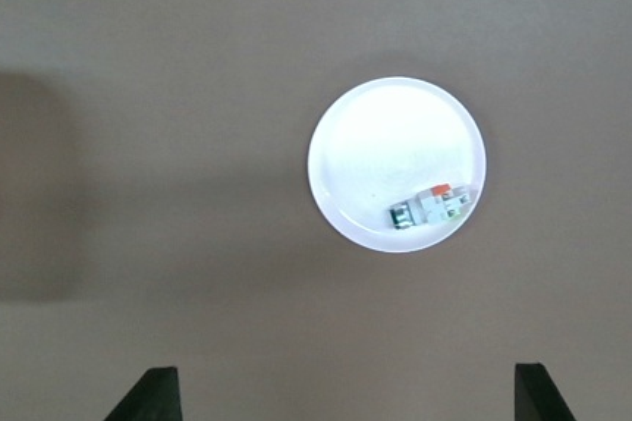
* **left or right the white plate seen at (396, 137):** right
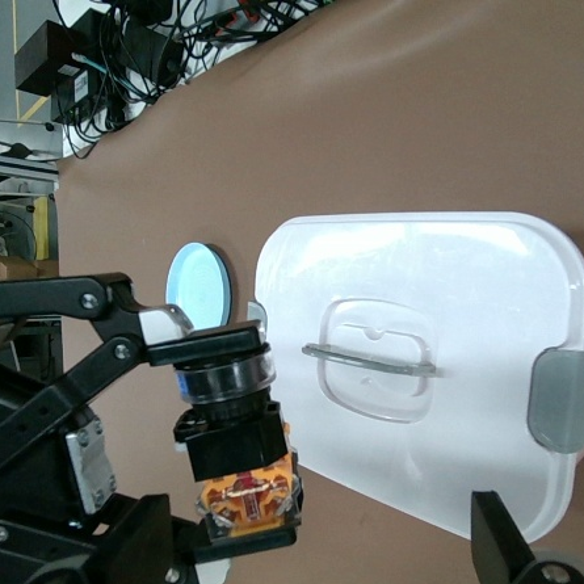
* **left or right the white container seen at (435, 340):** right
